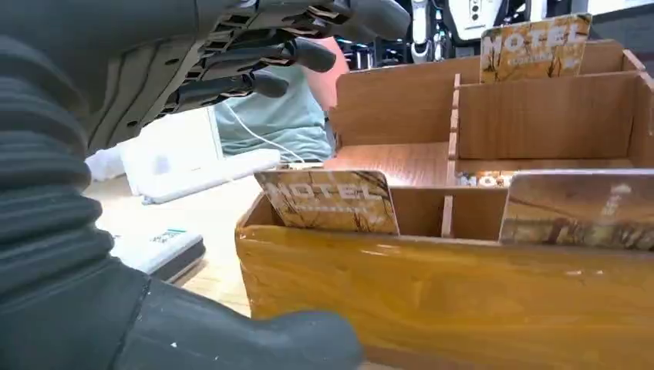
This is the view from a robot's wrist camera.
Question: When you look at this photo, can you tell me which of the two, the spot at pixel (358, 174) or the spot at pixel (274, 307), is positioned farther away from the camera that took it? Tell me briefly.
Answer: Farther: the spot at pixel (274, 307)

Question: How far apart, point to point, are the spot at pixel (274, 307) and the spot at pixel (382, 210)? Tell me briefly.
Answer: 78 mm

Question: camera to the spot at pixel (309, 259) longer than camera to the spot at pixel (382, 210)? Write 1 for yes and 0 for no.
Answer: 1

